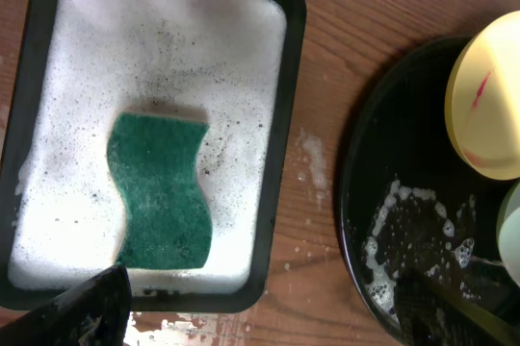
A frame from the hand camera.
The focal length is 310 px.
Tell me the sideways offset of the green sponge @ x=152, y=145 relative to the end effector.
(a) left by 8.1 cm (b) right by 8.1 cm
(a)
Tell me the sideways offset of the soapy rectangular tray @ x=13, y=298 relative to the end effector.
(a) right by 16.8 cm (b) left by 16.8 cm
(b)
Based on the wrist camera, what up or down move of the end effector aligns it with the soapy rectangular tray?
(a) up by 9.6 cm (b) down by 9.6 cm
(b)
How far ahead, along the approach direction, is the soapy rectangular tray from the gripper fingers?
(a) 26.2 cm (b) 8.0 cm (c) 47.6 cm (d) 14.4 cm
(b)
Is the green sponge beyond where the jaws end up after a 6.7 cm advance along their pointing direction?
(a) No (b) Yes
(b)
